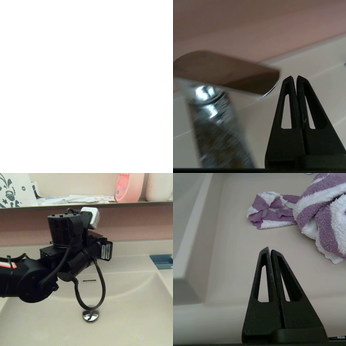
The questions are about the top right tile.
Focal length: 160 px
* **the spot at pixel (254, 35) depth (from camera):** 258 mm
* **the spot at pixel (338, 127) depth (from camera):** 270 mm
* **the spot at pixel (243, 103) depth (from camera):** 321 mm
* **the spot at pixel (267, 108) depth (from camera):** 314 mm
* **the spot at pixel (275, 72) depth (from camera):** 125 mm
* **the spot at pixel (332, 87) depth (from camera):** 319 mm
